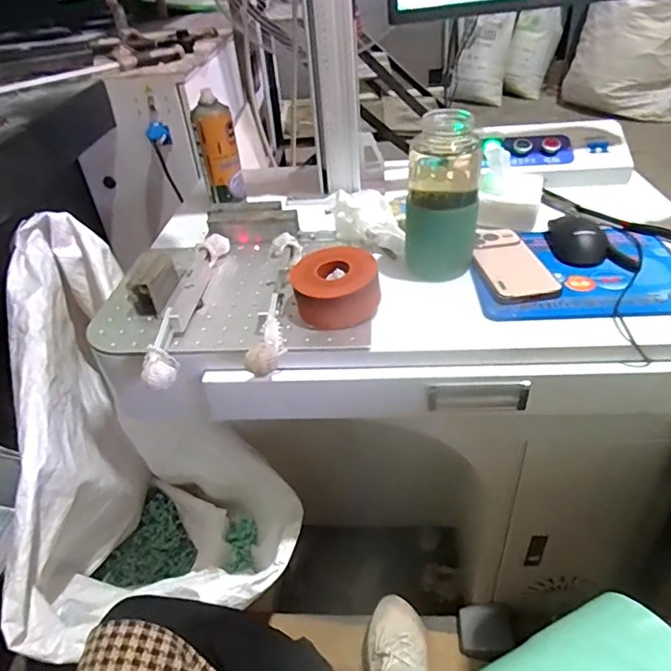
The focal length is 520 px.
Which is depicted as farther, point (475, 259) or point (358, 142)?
point (358, 142)

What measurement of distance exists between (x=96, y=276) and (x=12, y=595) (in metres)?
0.564

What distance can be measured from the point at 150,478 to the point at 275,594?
36.2 cm

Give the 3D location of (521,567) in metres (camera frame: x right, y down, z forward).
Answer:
(0.278, 0.346, 0.774)

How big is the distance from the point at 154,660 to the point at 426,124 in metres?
0.609

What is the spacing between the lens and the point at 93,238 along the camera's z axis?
1.007 meters

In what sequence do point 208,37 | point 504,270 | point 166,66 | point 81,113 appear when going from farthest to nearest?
1. point 208,37
2. point 166,66
3. point 81,113
4. point 504,270

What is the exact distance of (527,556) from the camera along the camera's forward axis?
760 mm

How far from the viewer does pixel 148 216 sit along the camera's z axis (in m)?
1.567

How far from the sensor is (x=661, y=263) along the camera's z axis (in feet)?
2.090

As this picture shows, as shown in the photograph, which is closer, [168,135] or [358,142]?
[358,142]

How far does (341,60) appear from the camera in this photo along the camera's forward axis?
0.761m

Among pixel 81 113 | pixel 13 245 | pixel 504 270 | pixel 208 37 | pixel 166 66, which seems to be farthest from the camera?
pixel 208 37

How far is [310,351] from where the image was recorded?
0.560m

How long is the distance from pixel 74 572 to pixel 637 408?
3.076ft

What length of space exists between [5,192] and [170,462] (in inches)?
22.27

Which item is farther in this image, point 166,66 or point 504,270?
point 166,66

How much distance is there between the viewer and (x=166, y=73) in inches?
52.55

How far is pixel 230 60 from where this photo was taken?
1.794 metres

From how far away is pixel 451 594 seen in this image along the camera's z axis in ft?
3.285

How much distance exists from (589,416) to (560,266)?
19.2cm

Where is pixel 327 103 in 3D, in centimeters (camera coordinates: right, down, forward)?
(-1.2, -35.6, 79.3)

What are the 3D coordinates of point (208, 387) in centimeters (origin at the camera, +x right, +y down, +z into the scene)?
(-14.4, 5.8, 58.5)
